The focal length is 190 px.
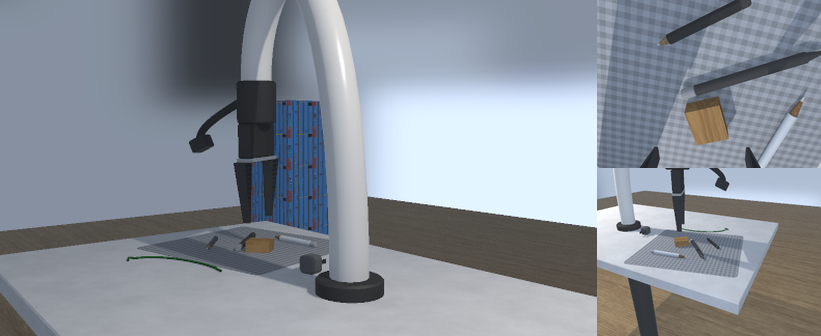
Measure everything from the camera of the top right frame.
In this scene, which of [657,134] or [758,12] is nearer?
[758,12]

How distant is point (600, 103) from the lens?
200mm

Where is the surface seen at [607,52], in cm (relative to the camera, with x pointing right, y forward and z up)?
(-9.6, 17.7, 3.0)

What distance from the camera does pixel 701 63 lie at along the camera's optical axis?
0.180 meters

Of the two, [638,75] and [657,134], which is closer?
[638,75]

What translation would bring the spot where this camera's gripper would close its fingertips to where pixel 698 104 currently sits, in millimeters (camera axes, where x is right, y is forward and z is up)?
(-5, 35, 36)

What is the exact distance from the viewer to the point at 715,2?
0.518 feet

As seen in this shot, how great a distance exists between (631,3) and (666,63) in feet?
0.195

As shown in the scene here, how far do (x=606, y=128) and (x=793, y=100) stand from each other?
0.691ft

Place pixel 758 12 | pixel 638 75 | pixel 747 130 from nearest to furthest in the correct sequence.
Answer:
pixel 758 12
pixel 638 75
pixel 747 130

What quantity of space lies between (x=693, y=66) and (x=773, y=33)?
0.262ft

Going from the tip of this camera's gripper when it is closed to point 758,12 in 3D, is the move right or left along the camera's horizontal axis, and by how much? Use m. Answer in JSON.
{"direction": "right", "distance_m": 0.049}

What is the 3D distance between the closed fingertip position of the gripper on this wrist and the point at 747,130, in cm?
7.7

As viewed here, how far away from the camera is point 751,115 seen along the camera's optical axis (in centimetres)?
20.4

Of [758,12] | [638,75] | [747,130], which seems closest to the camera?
[758,12]

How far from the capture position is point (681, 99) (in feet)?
0.647

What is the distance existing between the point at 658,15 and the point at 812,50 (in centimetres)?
14.4

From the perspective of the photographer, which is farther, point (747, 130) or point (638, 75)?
point (747, 130)

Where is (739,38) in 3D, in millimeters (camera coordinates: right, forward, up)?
(27, 170, 41)

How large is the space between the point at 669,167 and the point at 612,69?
0.140m

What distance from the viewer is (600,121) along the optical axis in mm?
210

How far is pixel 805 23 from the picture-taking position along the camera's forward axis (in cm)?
16.4

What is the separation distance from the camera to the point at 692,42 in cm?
17.2

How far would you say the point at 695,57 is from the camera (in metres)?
0.178

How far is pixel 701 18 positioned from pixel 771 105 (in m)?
0.116

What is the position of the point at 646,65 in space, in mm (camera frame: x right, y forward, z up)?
(-61, 182, 18)
